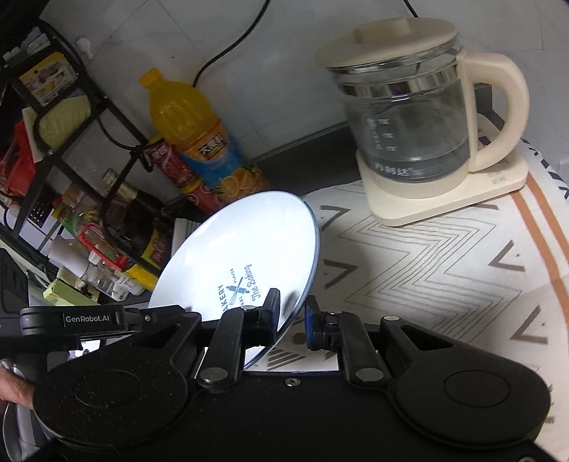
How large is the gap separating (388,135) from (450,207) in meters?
0.116

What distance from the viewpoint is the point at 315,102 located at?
377 millimetres

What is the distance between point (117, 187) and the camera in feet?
1.062

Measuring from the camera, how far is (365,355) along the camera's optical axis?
0.065m

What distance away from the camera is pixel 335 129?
40.6 centimetres

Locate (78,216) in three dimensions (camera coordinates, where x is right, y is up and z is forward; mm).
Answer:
(-325, 27, 301)

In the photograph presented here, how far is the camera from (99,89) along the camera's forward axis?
0.973ft

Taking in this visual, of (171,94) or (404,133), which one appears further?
(171,94)

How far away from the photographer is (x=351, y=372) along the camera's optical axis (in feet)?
0.189

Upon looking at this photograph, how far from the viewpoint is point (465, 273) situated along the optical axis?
0.755 ft

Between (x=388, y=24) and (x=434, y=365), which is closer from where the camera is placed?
(x=434, y=365)

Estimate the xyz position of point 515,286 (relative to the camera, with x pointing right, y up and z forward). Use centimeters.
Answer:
(22.4, -5.2, 19.3)

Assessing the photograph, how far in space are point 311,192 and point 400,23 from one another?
272 millimetres

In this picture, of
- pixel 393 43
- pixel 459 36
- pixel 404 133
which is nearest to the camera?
pixel 393 43

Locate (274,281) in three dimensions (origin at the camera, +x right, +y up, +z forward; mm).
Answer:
(-13, -31, 174)

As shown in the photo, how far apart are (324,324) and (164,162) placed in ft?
1.283

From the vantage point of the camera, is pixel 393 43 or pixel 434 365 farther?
pixel 393 43

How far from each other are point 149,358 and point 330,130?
1.372 ft

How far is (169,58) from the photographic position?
0.297 meters

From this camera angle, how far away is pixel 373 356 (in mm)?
64

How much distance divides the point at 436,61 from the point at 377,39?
0.063 meters

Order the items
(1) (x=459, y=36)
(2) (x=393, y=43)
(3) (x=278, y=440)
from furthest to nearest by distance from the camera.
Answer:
(1) (x=459, y=36)
(2) (x=393, y=43)
(3) (x=278, y=440)

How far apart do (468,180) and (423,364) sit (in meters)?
0.284
